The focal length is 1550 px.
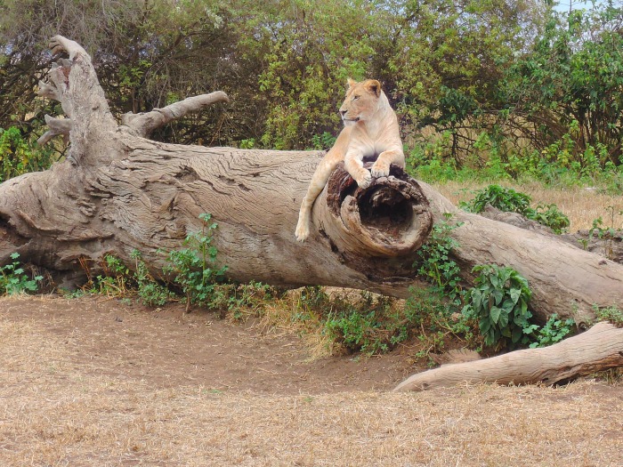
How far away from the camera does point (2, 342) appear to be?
44.4 ft

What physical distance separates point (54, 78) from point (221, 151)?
304cm

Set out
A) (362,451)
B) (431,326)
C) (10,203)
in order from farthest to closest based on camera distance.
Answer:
(10,203) → (431,326) → (362,451)

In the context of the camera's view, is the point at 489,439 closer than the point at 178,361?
Yes

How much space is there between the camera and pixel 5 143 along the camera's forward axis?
78.7 ft

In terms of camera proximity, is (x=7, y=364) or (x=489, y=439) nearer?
(x=489, y=439)

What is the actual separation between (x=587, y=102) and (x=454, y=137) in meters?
2.81

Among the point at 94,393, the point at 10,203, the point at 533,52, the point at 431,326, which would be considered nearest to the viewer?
the point at 94,393

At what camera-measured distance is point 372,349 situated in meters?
13.3

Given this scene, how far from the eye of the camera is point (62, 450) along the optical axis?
28.2ft

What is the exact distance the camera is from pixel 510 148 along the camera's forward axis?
1046 inches

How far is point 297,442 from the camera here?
28.8 feet

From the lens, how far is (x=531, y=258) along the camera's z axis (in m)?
12.5

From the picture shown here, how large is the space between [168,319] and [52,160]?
11808 mm

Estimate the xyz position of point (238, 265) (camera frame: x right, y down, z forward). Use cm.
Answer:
(-72, 32, 1545)

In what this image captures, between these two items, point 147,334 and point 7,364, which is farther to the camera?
point 147,334

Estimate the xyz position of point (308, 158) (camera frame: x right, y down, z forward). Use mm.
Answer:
(-30, -722, 15008)

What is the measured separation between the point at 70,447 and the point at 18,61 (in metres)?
18.6

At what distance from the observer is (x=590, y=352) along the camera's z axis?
10.4 meters

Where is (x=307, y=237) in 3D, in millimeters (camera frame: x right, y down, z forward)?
(-35, 39, 13578)

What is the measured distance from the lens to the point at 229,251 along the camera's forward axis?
15.5m

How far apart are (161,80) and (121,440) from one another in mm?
18864

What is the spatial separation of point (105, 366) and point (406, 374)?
245cm
